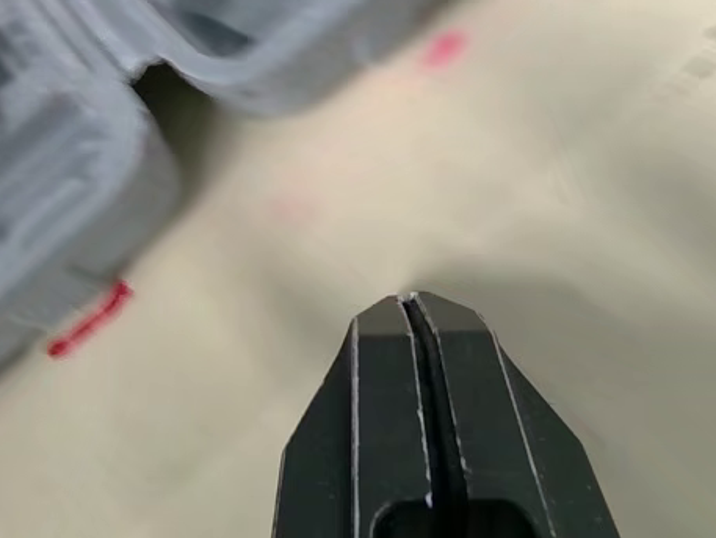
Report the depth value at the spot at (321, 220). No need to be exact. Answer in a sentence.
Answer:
It's about 0.11m away.
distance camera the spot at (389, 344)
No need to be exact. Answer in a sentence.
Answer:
It's roughly 0.08m from the lens.
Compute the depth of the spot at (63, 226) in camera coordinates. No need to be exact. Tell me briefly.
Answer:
Roughly 0.10m from the viewpoint.
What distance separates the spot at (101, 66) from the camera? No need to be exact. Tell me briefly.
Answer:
About 0.11m from the camera.
